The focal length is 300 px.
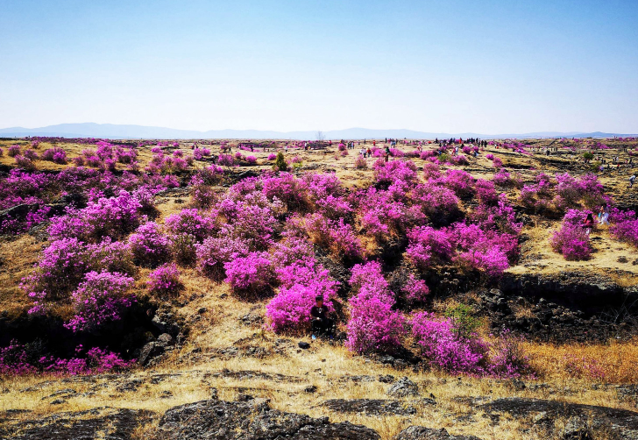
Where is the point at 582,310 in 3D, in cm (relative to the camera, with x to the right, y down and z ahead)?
(1226, 422, 1378)

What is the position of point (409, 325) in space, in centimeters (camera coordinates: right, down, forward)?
(405, 471, 1321)

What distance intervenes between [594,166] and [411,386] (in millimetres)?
41850

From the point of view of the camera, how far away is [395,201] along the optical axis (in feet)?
73.5

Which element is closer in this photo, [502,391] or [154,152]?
[502,391]

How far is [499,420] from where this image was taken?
641cm

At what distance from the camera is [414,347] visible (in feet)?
39.9

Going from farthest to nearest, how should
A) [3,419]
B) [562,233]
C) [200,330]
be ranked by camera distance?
1. [562,233]
2. [200,330]
3. [3,419]

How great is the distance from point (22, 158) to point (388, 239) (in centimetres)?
3166

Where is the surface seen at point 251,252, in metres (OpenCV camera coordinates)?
(-3.60, 1.76, 15.88)

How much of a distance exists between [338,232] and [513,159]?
3510 centimetres

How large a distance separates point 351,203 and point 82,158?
26.7 m

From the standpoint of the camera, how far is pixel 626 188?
2434 cm

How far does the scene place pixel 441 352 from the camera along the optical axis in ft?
35.4

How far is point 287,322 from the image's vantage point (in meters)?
12.3

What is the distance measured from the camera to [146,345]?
36.9 feet

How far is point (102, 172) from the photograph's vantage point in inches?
1044

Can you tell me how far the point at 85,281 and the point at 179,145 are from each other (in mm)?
67301

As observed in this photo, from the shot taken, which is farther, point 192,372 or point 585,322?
point 585,322

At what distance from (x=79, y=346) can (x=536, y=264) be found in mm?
21544

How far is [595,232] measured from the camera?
18.6 metres

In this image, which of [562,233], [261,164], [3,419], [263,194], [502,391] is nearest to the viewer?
[3,419]

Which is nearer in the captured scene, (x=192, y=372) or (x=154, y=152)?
(x=192, y=372)
